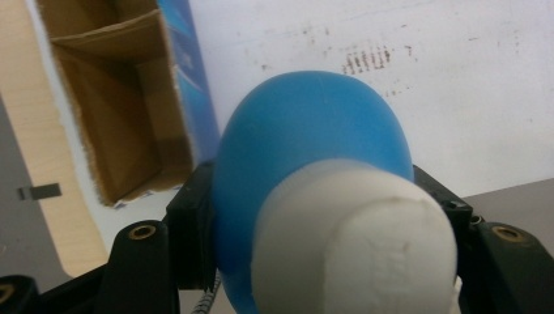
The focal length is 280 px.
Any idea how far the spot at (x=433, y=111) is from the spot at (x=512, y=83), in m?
0.13
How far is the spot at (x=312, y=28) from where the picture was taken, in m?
0.40
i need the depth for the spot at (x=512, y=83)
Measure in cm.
43
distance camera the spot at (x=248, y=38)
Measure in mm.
402
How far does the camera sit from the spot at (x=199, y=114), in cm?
31
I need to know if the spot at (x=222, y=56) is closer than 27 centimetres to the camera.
Nope
